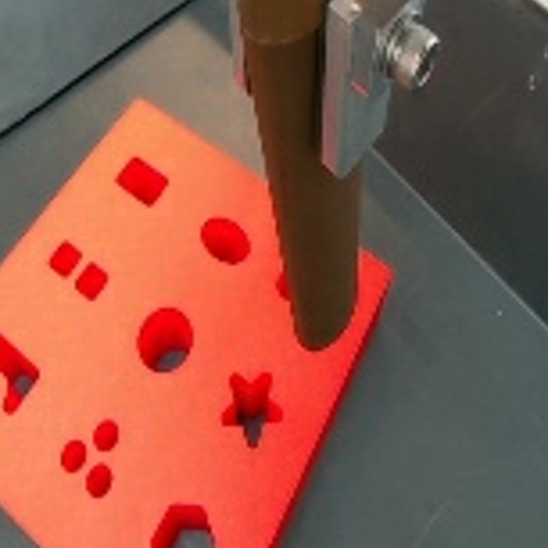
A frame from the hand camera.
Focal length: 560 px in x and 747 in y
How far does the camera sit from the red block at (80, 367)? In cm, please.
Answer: 35.5cm.
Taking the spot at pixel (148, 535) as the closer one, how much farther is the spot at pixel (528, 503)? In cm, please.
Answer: 6.1cm.
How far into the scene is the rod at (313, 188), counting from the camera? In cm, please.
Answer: 15.5cm.
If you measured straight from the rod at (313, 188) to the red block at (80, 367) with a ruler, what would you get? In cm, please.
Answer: 24.8cm.
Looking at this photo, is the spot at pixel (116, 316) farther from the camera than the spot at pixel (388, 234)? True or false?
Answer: False.
